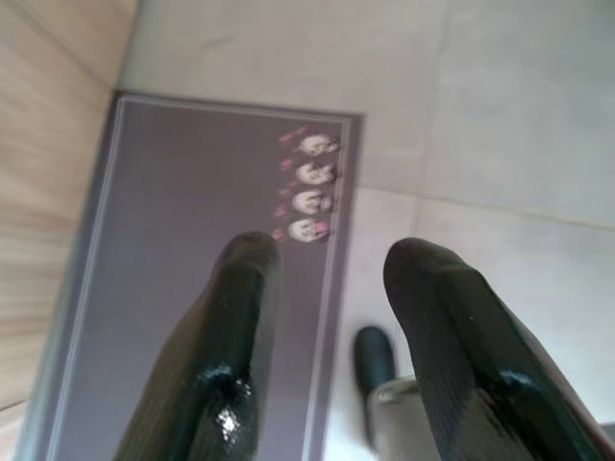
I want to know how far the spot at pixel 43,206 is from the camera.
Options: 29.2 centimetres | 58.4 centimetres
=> 58.4 centimetres
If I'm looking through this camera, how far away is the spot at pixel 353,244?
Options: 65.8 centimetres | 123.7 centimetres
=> 65.8 centimetres
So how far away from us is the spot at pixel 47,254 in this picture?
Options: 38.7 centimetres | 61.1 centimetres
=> 61.1 centimetres
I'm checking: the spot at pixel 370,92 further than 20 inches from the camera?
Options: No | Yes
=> Yes
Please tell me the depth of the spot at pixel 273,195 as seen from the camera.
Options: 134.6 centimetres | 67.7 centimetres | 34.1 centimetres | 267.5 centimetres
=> 67.7 centimetres
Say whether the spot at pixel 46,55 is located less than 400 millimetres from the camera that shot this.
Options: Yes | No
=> No
